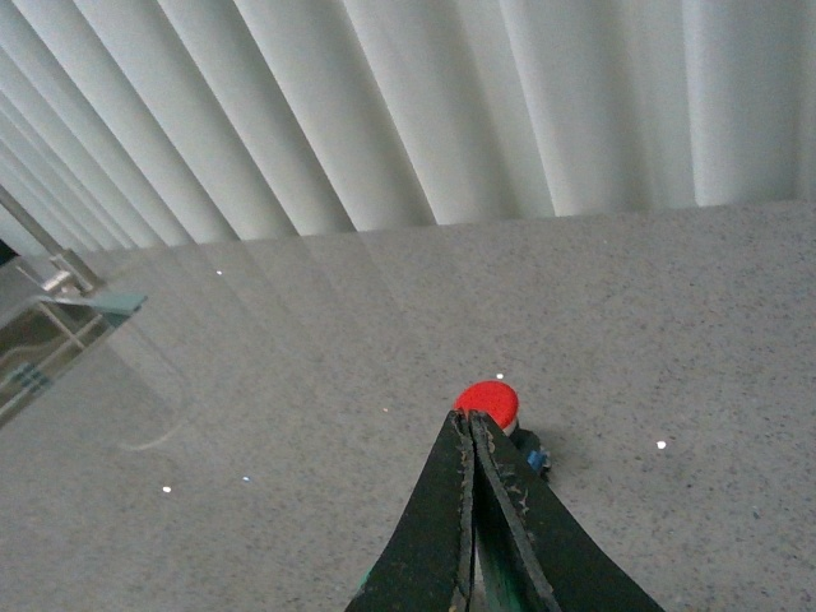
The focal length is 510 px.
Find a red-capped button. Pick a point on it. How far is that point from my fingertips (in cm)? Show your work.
Where the fingertips would meet: at (448, 426), depth ≈ 10.0 cm
Red-capped button: at (494, 398), depth ≈ 27.6 cm
Forward = object depth − fingertip depth = 27.6 − 10.0 = 17.6 cm
Right of the fingertips ≈ 3.9 cm
Down from the fingertips ≈ 2.4 cm
Straight-line distance = √(forward² + right² + down²) = √(17.6² + 3.9² + 2.4²) = 18.2 cm
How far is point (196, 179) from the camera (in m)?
0.798
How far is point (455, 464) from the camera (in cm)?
8.0
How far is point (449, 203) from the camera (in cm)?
62.1
